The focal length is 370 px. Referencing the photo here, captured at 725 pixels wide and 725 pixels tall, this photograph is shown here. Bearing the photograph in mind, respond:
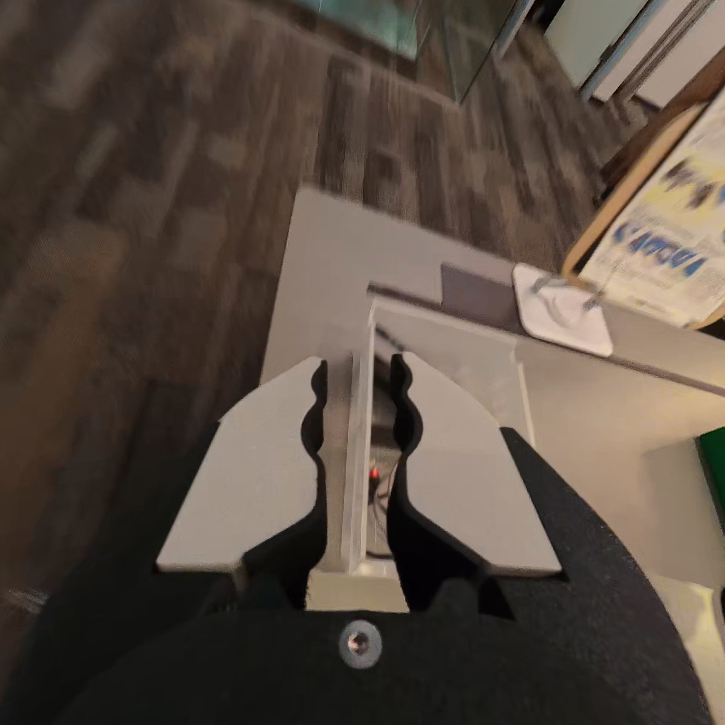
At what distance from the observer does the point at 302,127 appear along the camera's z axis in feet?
6.293

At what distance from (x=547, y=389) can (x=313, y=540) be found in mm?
654

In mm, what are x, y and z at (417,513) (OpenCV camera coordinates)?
(11, 30, 70)

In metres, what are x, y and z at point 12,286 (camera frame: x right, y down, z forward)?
(-1.018, -0.213, 1.103)

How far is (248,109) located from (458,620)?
222.7 centimetres

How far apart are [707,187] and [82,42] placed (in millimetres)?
2279

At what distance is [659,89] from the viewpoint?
3997 millimetres

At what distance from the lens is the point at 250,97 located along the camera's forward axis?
1879mm

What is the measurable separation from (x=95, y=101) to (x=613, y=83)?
13.685 ft

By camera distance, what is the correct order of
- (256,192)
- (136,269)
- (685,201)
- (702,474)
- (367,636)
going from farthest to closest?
(256,192)
(136,269)
(702,474)
(685,201)
(367,636)

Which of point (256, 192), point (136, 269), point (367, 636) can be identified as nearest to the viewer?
point (367, 636)

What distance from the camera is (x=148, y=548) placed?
0.063 metres

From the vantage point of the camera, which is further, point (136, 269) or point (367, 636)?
point (136, 269)

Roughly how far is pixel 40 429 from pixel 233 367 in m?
0.515

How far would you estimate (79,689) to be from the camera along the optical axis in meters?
0.045

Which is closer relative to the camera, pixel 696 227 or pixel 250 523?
pixel 250 523

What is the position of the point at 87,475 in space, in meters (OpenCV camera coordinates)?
(-0.712, 0.300, 0.949)

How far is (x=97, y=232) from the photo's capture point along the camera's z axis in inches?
50.18

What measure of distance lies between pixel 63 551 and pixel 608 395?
4.097ft

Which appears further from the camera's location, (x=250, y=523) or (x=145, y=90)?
(x=145, y=90)

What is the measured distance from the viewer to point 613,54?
135.56 inches

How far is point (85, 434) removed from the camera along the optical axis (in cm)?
99.0

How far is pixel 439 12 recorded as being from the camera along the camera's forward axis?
3.203 metres
